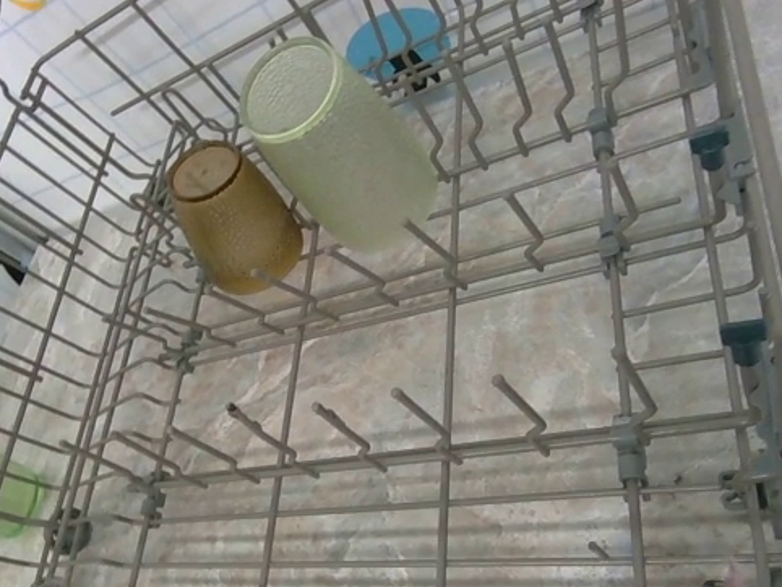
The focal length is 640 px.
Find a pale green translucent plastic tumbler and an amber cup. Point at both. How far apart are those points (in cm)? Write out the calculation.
Pale green translucent plastic tumbler: pixel (326, 133), depth ≈ 30.9 cm
Amber cup: pixel (237, 222), depth ≈ 38.9 cm
Offset in the image plane ≈ 6.4 cm
Depth offset = 38.9 - 30.9 = 8.0 cm
Distance = sqrt(offset in the image plane^2 + depth offset^2) = sqrt(6.4^2 + 8.0^2) = 10.2 cm
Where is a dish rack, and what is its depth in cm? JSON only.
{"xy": [349, 487], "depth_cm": 38.8}
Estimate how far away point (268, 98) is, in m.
0.321
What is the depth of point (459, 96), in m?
0.467
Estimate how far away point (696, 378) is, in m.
0.306
